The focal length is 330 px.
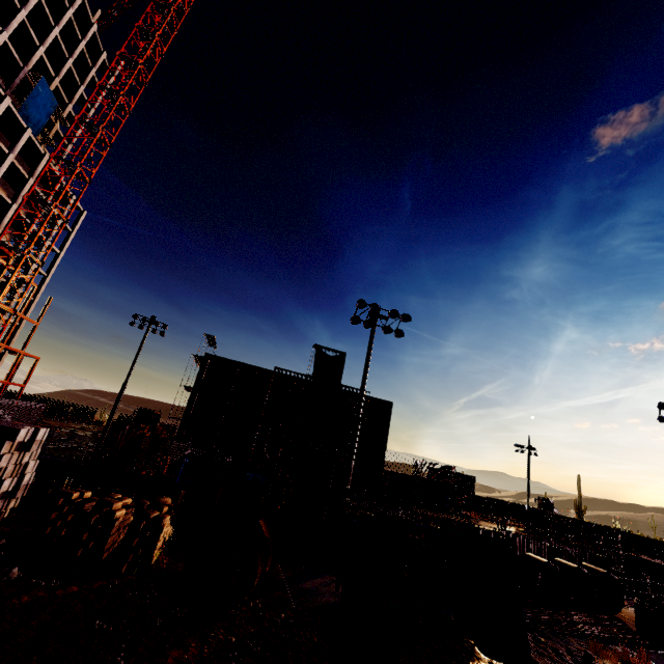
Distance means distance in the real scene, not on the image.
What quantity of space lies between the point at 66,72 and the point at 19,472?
6386 centimetres

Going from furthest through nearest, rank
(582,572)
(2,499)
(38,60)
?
(38,60)
(582,572)
(2,499)

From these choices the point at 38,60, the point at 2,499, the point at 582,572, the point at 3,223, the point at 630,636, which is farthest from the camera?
the point at 38,60

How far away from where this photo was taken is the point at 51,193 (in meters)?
33.0

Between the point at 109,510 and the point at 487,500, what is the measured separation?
52.8m

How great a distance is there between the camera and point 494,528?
37406mm

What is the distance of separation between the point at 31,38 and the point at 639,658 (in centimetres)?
7311

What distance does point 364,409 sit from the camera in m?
42.1

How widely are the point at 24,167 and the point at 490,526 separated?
75020 mm

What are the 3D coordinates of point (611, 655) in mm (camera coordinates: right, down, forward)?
(8856, 10236, 10516)

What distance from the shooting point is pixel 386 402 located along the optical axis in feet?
141

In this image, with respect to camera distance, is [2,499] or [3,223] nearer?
[2,499]

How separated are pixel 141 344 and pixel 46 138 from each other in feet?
137

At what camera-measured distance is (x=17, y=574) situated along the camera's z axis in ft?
25.8

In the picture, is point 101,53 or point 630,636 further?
point 101,53

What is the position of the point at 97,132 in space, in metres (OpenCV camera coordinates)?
(-23.73, -20.17, 33.53)

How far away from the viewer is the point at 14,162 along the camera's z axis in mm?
38469

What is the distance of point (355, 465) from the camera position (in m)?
38.1

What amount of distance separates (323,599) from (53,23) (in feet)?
224

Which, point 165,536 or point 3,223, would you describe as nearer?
point 165,536

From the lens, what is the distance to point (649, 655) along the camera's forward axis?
36.0 ft

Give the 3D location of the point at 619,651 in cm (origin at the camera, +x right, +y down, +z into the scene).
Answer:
(990, 1097, 1141)

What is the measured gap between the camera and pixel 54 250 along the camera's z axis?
50.1m
